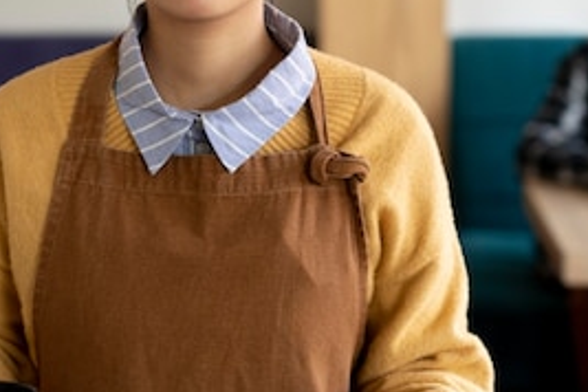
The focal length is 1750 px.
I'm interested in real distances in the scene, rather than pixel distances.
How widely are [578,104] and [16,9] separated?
166 centimetres

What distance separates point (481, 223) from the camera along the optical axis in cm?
480

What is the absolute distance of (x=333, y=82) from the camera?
4.84 feet

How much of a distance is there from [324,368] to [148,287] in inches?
6.2

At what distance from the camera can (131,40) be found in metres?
1.48

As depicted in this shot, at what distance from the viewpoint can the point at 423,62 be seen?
458 centimetres

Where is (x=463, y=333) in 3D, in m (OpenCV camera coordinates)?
(0.14, 0.11, 1.45)

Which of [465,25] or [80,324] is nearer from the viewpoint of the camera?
[80,324]

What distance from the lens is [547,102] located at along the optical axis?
13.4 ft

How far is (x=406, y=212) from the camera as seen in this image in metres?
1.43

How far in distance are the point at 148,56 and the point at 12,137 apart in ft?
0.46

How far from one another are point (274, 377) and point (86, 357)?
15 cm

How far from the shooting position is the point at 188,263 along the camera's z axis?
4.62ft

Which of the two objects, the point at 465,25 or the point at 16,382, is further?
the point at 465,25

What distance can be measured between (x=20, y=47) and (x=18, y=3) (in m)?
0.15

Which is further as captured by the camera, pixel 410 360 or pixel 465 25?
pixel 465 25

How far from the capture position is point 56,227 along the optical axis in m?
1.42

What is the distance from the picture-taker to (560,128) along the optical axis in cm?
403

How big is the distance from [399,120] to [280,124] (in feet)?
0.32

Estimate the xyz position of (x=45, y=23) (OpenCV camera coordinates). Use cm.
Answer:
(-69, -48, 485)

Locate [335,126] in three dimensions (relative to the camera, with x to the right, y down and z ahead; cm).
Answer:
(3, -6, 145)
